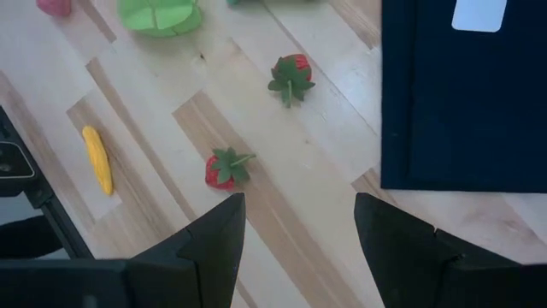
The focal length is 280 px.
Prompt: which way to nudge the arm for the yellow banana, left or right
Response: I'd say left.

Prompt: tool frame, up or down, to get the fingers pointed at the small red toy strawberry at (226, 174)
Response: Shift down.

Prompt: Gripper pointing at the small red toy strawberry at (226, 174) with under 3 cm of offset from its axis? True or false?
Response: false

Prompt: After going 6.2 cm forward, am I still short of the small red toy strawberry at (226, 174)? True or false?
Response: true

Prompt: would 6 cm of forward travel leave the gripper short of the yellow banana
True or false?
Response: true

